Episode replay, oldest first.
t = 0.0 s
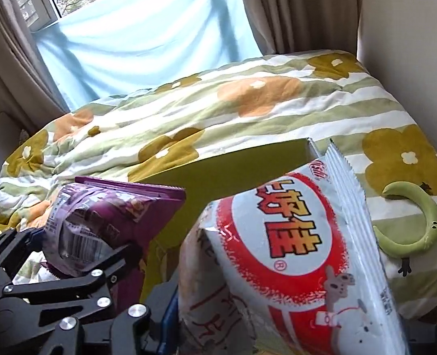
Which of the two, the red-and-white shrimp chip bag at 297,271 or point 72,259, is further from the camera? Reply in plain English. Ranking the red-and-white shrimp chip bag at 297,271 and point 72,259 by depth, the farther comes out as point 72,259.
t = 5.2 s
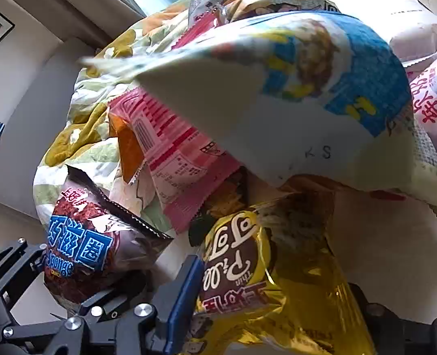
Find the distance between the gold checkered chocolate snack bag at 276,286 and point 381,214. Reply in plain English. Between the gold checkered chocolate snack bag at 276,286 and point 381,214, the distance is 0.083 m.
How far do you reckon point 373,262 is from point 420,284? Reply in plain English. The distance from point 373,262 to point 420,284 is 0.029 m.
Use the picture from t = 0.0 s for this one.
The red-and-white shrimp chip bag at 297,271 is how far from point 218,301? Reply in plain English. A straight line from point 218,301 to the red-and-white shrimp chip bag at 297,271 would be 0.031 m long.
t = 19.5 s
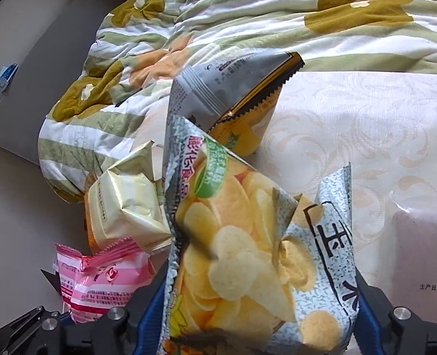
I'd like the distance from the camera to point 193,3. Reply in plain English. From the viewpoint of this photo, point 193,3 is 0.793 m away.
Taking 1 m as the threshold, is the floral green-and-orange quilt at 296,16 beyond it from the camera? No.
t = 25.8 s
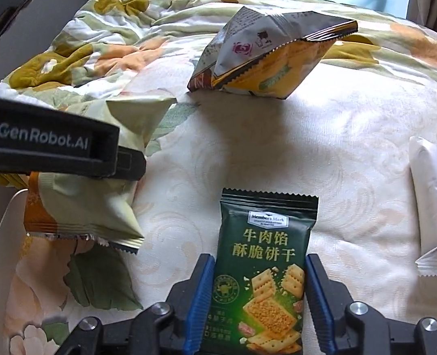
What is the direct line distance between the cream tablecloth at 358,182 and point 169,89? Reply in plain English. distance from the cream tablecloth at 358,182 to point 169,89 is roughly 0.190 m
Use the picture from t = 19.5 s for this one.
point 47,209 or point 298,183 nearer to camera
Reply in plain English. Between point 47,209 and point 298,183, the one more in the foreground is point 298,183.
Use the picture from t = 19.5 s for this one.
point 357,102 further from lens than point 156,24 No.
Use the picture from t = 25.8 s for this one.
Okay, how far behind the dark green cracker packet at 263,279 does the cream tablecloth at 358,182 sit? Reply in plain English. Taking the dark green cracker packet at 263,279 as the reference, the cream tablecloth at 358,182 is farther away by 0.046 m.
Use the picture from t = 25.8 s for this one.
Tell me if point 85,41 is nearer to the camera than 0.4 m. No.
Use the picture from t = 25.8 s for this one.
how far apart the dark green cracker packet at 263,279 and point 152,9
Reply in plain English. The straight-line distance between the dark green cracker packet at 263,279 and point 152,9 is 1.089 m.
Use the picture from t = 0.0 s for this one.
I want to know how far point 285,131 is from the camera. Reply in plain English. Point 285,131 is at a depth of 0.737 m.
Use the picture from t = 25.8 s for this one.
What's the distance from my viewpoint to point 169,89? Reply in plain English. Point 169,89 has a depth from the camera of 0.235 m.
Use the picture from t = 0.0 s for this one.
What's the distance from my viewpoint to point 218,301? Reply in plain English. Looking through the camera, point 218,301 is about 0.077 m away.
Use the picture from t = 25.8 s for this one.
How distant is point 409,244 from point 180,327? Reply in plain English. Straight-line distance, point 180,327 to point 409,244: 0.139 m.
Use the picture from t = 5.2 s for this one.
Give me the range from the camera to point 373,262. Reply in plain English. From where the picture was taken, point 373,262 is about 0.103 m away.
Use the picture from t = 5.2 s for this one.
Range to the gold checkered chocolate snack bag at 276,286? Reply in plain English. The gold checkered chocolate snack bag at 276,286 is at a depth of 0.068 m.
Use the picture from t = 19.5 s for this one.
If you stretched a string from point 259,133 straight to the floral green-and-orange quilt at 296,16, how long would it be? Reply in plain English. The 3D distance between point 259,133 and the floral green-and-orange quilt at 296,16 comes to 0.553 m.
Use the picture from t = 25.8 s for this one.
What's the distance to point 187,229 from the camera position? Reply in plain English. From where the picture was taken, point 187,229 is about 0.148 m away.
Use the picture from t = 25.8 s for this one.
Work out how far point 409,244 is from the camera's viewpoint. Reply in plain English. The camera sees point 409,244 at a depth of 0.116 m.
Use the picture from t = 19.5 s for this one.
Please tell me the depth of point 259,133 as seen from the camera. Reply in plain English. The z-distance from the camera to point 259,133 is 0.167 m.
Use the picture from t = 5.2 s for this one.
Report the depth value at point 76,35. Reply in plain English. Point 76,35 sits 1.197 m from the camera.
